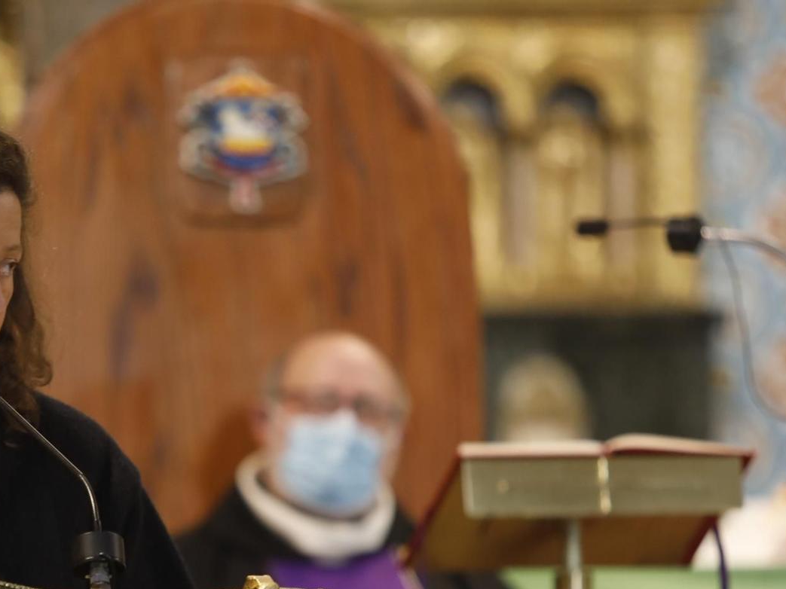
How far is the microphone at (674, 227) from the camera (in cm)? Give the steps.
Edges: (574, 232), (703, 232)
True size parallel to the image plane: about 15.4 cm
Apparent size = 703 - 574 = 129 px
Focal length: about 7660 px
Depth = focal length * true size / apparent size = 7660 * 15.4 / 129 = 914.4 cm
